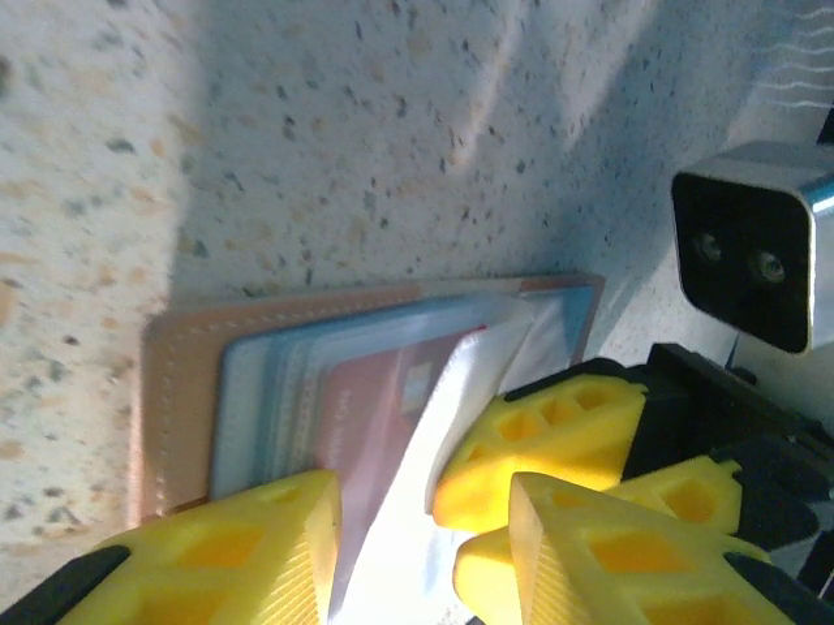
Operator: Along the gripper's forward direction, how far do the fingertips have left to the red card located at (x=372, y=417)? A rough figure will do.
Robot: 2 cm along the approach axis.
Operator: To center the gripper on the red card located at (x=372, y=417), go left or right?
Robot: Left, that's it.
